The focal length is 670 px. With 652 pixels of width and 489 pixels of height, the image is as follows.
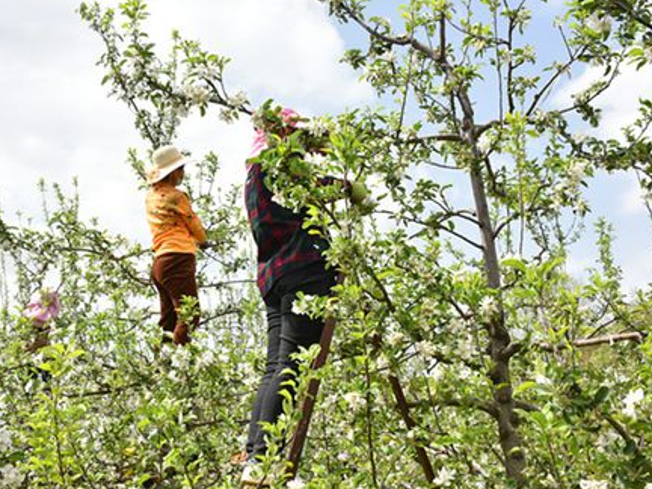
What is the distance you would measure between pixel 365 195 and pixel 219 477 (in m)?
2.14

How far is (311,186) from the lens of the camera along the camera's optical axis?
2.83 metres

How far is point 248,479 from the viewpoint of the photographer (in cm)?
279

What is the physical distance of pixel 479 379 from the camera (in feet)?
10.3

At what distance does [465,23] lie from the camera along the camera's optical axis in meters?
4.25

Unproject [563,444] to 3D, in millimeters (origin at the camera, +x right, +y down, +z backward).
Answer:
(809, 682, -2267)

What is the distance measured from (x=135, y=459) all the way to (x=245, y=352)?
2.31 meters

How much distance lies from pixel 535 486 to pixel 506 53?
2728mm

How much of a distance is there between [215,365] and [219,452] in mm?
623

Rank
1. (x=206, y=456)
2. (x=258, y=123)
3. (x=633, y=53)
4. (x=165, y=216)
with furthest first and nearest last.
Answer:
(x=165, y=216) → (x=206, y=456) → (x=258, y=123) → (x=633, y=53)

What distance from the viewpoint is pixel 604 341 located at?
3.16m

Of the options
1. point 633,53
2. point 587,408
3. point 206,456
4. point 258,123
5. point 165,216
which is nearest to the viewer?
point 587,408

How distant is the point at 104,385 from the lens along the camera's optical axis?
5.69 metres

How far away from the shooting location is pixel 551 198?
346cm

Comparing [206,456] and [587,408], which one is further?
[206,456]

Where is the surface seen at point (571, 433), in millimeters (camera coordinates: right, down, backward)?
(722, 559, -1963)

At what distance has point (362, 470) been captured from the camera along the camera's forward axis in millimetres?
3066

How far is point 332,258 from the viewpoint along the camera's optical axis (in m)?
2.77

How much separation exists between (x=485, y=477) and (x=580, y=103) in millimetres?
2063

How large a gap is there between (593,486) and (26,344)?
5724 mm

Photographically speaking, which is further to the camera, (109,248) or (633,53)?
(109,248)

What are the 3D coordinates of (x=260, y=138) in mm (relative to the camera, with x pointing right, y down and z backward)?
(-402, -648, -4102)

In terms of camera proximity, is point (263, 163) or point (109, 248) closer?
point (263, 163)
